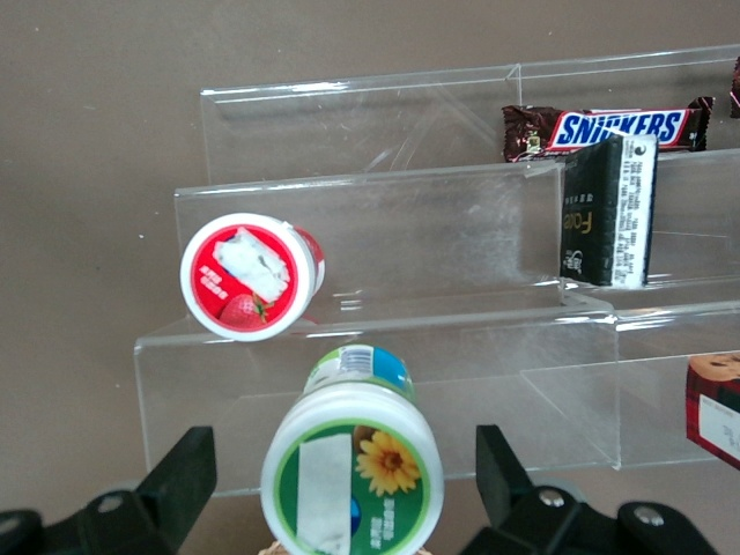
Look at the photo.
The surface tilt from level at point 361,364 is 90°.
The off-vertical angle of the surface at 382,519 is 88°.
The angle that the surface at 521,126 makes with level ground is 23°.
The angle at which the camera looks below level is 86°.
